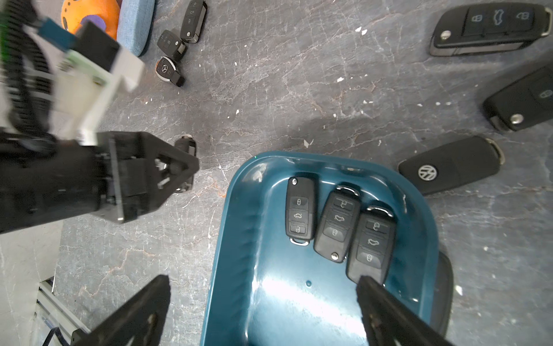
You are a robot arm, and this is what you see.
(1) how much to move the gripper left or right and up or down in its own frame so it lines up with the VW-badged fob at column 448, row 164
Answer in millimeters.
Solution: Right: 150 mm, up: 22 mm.
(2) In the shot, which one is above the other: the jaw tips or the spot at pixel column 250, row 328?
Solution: The jaw tips.
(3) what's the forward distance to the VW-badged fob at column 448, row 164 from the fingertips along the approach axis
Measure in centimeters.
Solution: About 8.5 cm.
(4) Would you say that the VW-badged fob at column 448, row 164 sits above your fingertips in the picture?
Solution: Yes.
